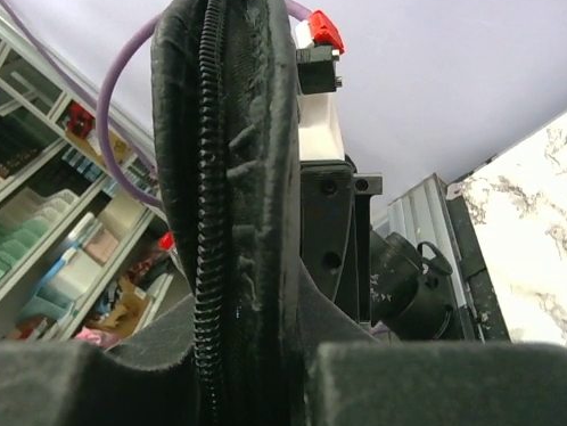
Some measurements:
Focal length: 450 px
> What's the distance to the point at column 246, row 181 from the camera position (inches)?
3.0 in
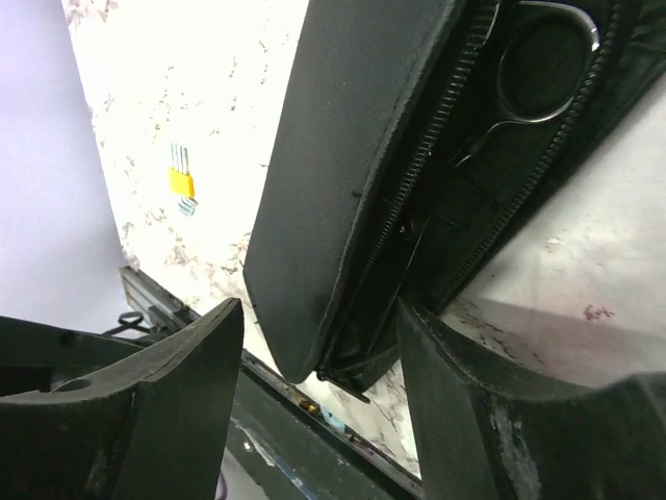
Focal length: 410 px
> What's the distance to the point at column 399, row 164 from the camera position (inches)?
4.4 in
